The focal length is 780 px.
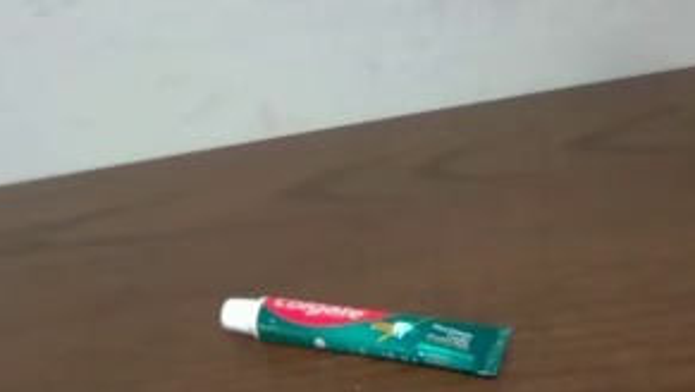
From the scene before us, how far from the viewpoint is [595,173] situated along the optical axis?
492 millimetres

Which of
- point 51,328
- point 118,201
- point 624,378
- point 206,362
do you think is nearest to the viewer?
point 624,378

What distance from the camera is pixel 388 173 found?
54.6cm

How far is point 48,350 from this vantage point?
17.40 inches

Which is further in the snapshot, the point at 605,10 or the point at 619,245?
the point at 605,10

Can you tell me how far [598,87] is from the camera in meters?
0.608

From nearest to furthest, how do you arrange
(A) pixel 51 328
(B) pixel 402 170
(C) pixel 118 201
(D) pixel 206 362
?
(D) pixel 206 362 → (A) pixel 51 328 → (B) pixel 402 170 → (C) pixel 118 201

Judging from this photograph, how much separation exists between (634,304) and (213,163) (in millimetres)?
352

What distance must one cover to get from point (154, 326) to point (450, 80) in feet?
0.993

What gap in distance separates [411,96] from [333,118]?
0.214ft

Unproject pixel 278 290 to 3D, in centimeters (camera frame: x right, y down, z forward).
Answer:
(-3.8, 5.4, 44.8)

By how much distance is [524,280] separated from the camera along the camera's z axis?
0.409 m

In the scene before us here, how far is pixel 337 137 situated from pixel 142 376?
26.7 cm

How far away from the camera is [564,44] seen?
23.63 inches

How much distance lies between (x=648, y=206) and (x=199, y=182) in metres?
0.321

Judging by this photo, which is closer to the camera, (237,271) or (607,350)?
(607,350)

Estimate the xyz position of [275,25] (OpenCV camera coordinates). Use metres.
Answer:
(-0.051, -0.127, 0.593)

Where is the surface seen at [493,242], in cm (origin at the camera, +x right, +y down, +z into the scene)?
(8.6, 2.7, 44.7)

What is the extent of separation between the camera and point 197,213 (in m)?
0.549

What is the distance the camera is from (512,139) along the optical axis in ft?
1.822

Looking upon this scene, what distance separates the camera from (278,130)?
0.633 meters

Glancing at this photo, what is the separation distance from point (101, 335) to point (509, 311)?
0.224 m
